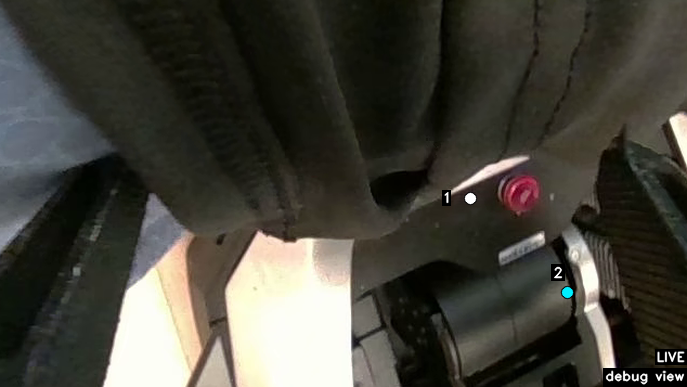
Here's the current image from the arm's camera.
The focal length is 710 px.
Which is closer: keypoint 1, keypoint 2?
It looks like keypoint 1 is nearer.
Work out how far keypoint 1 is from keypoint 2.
Somewhere around 15.5 cm.
